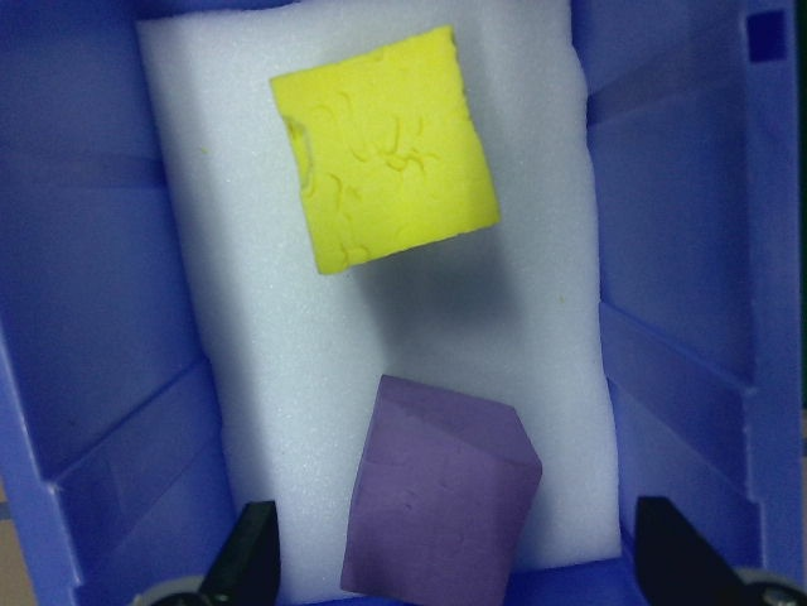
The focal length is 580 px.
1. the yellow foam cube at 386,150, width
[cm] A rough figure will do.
5 centimeters.
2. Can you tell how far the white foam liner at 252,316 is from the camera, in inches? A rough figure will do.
10 inches.
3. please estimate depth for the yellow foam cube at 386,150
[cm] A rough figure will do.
17 centimeters.
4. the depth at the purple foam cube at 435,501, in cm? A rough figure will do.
20 centimeters.
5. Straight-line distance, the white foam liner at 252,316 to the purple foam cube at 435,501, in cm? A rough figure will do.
11 centimeters.
